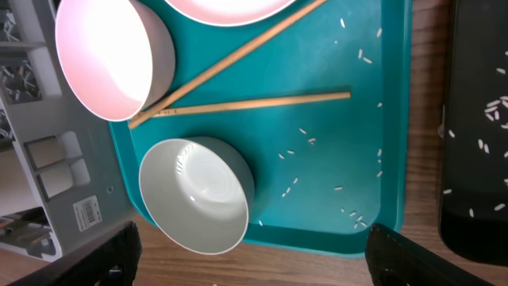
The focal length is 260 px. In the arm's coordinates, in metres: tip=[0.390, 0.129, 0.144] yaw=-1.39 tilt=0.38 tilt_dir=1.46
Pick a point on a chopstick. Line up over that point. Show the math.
Chopstick: pixel (256, 43)
Where the gripper would land: (312, 132)
Error right in the picture ≈ -0.051 m
Error up in the picture ≈ 0.073 m
Picture right, in the arm's axes = (cos(yaw), sin(yaw)) = (cos(-1.39), sin(-1.39)) = (0.180, -0.984)
Picture up, in the arm's axes = (-sin(yaw), cos(yaw)) = (0.984, 0.180)
Move = error right * picture right + error up * picture up = -0.051 * (0.180, -0.984) + 0.073 * (0.984, 0.180) = (0.063, 0.063) m
New position = tip + move = (0.390, 0.129) + (0.063, 0.063) = (0.453, 0.192) m
Distance to move = sqrt(0.063^2 + 0.063^2) = 0.089 m
Lined up already (within 0.02 m)? 0.089 >= 0.02, so no
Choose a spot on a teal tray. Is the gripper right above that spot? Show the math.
Teal tray: pixel (302, 63)
Where the gripper would land: (312, 132)
Error right in the picture ≈ -0.012 m
Error up in the picture ≈ 0.057 m
Picture right, in the arm's axes = (cos(yaw), sin(yaw)) = (cos(-1.39), sin(-1.39)) = (0.180, -0.984)
Picture up, in the arm's axes = (-sin(yaw), cos(yaw)) = (0.984, 0.180)
Move = error right * picture right + error up * picture up = -0.012 * (0.180, -0.984) + 0.057 * (0.984, 0.180) = (0.054, 0.022) m
New position = tip + move = (0.390, 0.129) + (0.054, 0.022) = (0.444, 0.151) m
Distance to move = sqrt(0.054^2 + 0.022^2) = 0.058 m
Lined up (within 0.02 m)? 0.058 >= 0.02, so no
